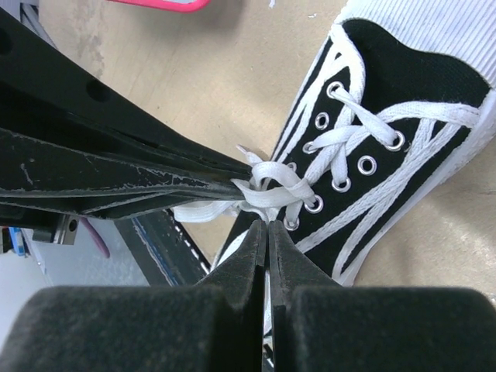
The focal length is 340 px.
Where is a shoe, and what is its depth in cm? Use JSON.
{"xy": [428, 66], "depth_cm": 13.4}
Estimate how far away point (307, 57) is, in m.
0.22
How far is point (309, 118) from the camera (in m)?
0.17
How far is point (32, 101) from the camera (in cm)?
10.6
